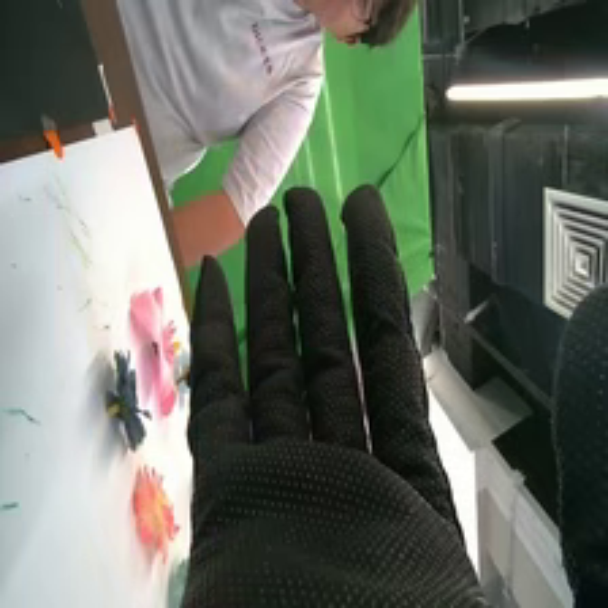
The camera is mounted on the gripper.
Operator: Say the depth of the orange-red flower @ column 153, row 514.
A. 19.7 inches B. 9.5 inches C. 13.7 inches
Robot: B
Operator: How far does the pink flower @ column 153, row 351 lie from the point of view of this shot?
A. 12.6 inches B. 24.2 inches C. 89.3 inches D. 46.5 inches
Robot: A
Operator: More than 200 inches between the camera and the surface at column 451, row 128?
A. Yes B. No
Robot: B
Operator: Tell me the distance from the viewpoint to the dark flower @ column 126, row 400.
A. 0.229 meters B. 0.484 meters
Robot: A
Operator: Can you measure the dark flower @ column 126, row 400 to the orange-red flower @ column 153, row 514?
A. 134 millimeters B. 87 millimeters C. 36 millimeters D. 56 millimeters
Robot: D
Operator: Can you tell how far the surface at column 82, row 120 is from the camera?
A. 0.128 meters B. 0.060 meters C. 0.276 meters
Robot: C
